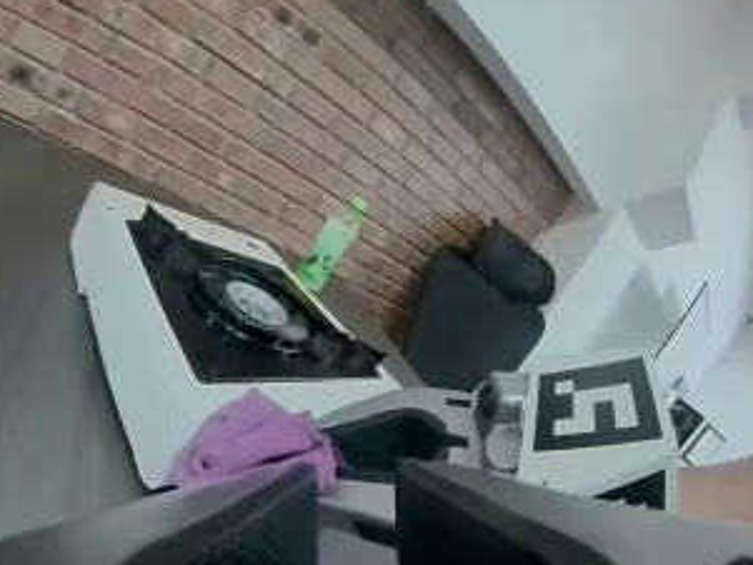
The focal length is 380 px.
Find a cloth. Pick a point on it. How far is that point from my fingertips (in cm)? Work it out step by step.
Where the fingertips would meet: at (375, 457), depth ≈ 11.0 cm
Cloth: at (248, 438), depth ≈ 17.9 cm
Ahead = object depth - fingertip depth = 17.9 - 11.0 = 6.9 cm
Right of the fingertips ≈ -5.8 cm
Down from the fingertips ≈ 2.5 cm
Straight-line distance = sqrt(ahead^2 + right^2 + down^2) = sqrt(6.9^2 + (-5.8)^2 + 2.5^2) = 9.4 cm
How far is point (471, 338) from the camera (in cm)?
110.9
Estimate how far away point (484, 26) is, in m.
0.707
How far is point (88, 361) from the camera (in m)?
0.267
